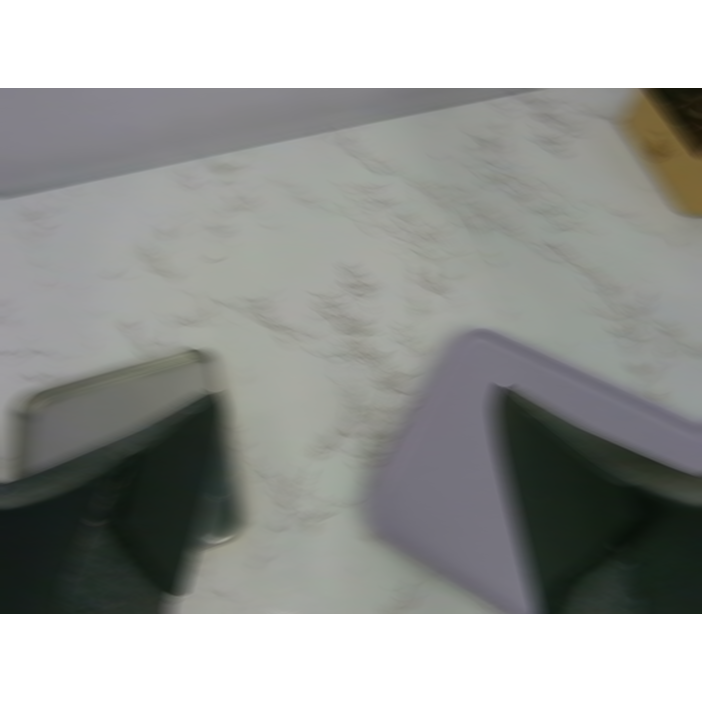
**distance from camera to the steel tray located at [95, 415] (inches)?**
It's roughly 18.0 inches from the lens.

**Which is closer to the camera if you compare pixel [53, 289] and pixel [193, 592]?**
Pixel [193, 592] is closer to the camera.

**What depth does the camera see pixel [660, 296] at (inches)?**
It's 19.3 inches away.

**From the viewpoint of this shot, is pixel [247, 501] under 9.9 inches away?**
no

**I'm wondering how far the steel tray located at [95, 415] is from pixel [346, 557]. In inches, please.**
~10.5 inches

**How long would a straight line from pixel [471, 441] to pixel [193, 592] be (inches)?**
About 10.2 inches.

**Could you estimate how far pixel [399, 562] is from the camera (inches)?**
The camera is 15.2 inches from pixel [399, 562].

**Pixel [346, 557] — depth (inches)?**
Close to 15.4 inches.

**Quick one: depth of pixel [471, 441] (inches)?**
Roughly 16.8 inches.

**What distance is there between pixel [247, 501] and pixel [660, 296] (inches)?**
Best guess: 17.9 inches.

